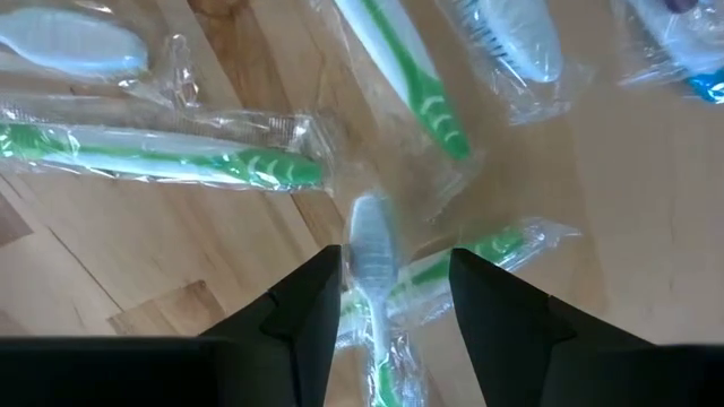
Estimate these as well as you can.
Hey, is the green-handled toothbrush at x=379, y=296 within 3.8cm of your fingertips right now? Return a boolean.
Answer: True
